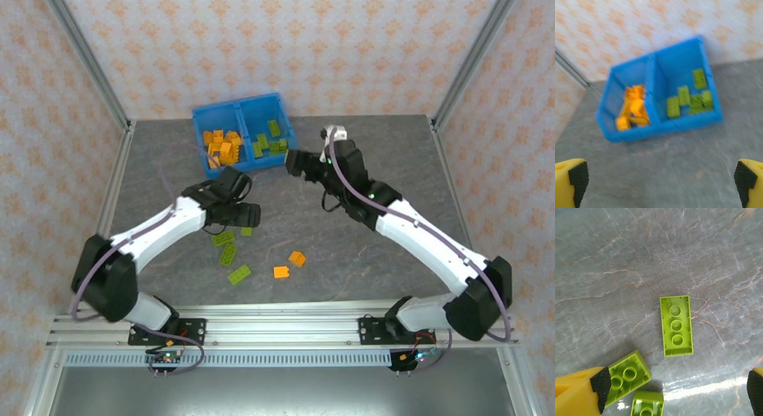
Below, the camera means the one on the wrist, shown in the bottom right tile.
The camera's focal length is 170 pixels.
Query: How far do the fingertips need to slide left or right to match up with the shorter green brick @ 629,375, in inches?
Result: Probably 2.0 inches to the left.
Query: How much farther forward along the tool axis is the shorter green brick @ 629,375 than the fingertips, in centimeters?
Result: About 5.8 centimeters.
